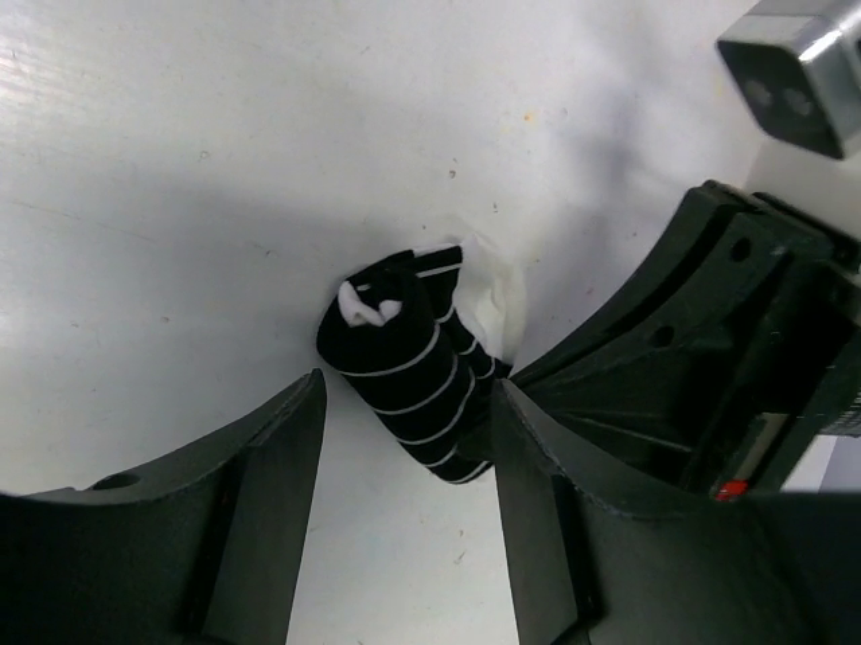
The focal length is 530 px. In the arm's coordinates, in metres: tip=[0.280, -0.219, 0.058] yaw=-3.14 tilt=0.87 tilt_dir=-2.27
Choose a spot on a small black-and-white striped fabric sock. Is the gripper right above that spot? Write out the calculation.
Small black-and-white striped fabric sock: pixel (393, 335)
Going straight down, the gripper lands at: (356, 361)
Error right in the image ≈ 0.009 m
Error up in the image ≈ 0.009 m
Image right, in the arm's axes = (cos(yaw), sin(yaw)) = (cos(-3.14), sin(-3.14)) = (-1.000, -0.002)
Image up, in the arm's axes = (-sin(yaw), cos(yaw)) = (0.002, -1.000)
Move = error right × image right + error up × image up = 0.009 × (-1.000, -0.002) + 0.009 × (0.002, -1.000) = (-0.009, -0.009) m
New position = tip + move = (0.280, -0.219) + (-0.009, -0.009) = (0.271, -0.228) m
Length of the move = √((-0.009)² + (-0.009)²) = 0.013 m
Lined up (within 0.02 m)? 0.013 < 0.02, so yes
